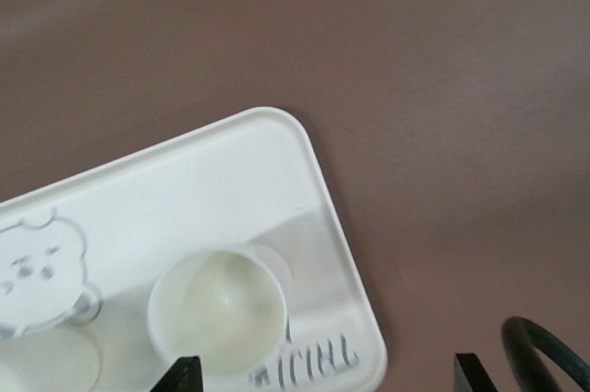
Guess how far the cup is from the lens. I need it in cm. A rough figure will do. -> 31
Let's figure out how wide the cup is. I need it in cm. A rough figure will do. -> 9
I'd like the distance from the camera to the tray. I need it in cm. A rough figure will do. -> 30
